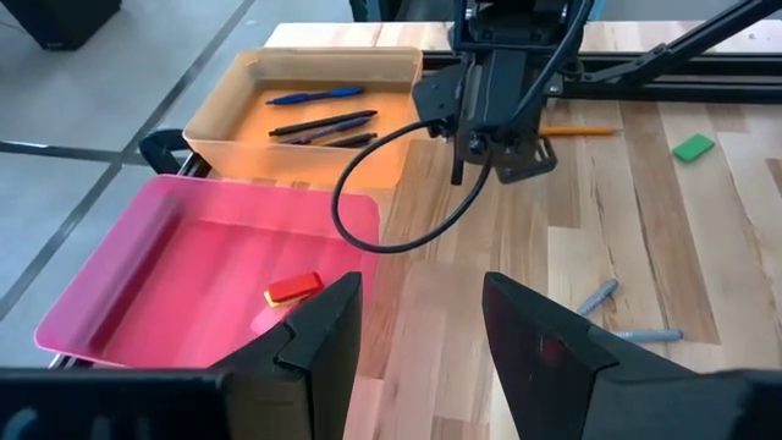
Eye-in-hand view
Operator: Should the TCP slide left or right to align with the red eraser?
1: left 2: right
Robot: 1: left
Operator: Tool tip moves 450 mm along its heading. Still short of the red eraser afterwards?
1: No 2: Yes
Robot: 1: No
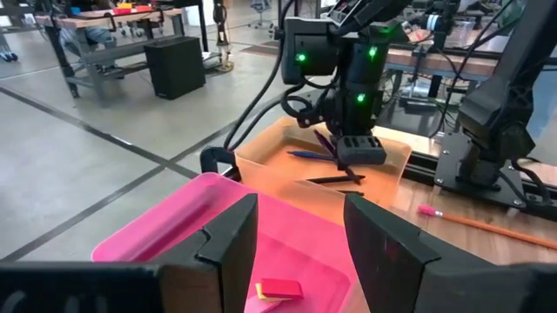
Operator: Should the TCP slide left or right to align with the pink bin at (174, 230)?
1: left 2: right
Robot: 1: left
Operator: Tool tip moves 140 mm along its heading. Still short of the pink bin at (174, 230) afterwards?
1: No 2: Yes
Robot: 2: Yes
